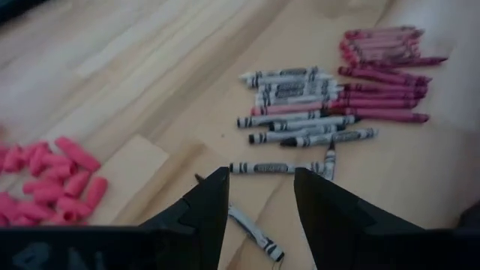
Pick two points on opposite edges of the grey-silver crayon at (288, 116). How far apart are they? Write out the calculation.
Actual size ≈ 8.6 cm
Edges: (237, 123), (325, 112)
Apparent size = √((325 - 237)² + (123 - 112)²) = 89 px
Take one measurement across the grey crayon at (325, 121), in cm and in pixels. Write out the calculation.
Actual size ≈ 9.0 cm
Edges: (269, 127), (360, 118)
Apparent size = √((360 - 269)² + (127 - 118)²) = 91 px
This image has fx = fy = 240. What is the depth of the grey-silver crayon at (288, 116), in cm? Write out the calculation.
Depth = focal length · actual size / apparent size = 240 · 8.6 / 89 = 23.2 cm
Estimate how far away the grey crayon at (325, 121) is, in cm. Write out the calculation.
Depth = focal length · actual size / apparent size = 240 · 9.0 / 91 = 23.7 cm
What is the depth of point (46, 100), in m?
0.236
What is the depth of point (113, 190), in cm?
19.5
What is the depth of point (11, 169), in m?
0.194
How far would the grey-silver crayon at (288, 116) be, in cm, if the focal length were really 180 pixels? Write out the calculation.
Depth = focal length · actual size / apparent size = 180 · 8.6 / 89 = 17.4 cm
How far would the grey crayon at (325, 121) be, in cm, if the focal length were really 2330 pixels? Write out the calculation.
Depth = focal length · actual size / apparent size = 2330 · 9.0 / 91 = 230.4 cm
